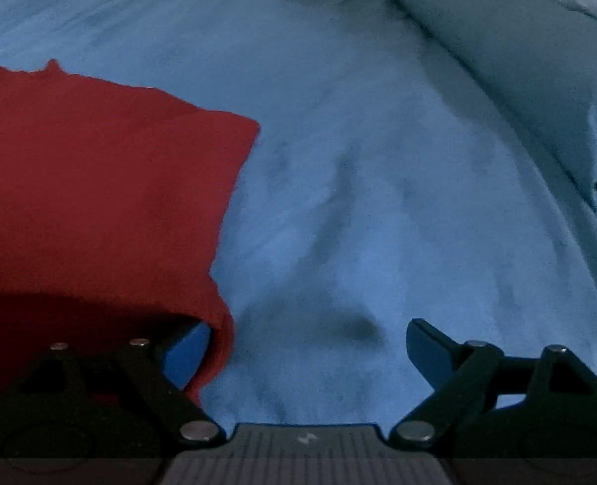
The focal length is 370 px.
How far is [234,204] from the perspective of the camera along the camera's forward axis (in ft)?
0.583

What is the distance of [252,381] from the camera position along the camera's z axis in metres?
0.132

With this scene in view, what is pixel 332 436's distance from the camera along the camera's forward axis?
58 millimetres

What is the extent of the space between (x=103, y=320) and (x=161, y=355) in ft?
0.122

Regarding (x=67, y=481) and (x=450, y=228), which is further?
(x=450, y=228)

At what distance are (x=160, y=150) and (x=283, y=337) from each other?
11.0cm

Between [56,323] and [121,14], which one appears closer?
[56,323]

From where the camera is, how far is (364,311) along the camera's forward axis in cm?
15.2

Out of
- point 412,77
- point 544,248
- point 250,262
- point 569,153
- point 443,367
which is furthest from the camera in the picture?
point 412,77

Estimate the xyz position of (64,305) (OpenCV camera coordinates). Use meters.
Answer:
(-0.083, 0.022, 0.110)

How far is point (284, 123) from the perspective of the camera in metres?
0.234

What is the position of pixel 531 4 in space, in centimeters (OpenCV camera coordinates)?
(28.0, -29.3, 30.9)

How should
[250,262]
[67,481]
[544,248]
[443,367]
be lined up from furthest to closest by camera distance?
[544,248] → [250,262] → [443,367] → [67,481]

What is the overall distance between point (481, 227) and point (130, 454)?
8.09 inches

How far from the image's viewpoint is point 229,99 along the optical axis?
0.811ft

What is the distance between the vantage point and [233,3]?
1.553 feet

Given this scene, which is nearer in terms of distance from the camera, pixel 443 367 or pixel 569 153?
pixel 443 367

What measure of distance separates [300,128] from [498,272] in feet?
0.494

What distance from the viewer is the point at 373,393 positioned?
13.3 cm

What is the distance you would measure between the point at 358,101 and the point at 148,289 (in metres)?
0.229

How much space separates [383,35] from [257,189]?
0.400 metres

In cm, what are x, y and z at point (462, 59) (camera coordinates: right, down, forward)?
(22.7, -25.7, 43.0)

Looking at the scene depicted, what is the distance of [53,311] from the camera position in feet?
0.354
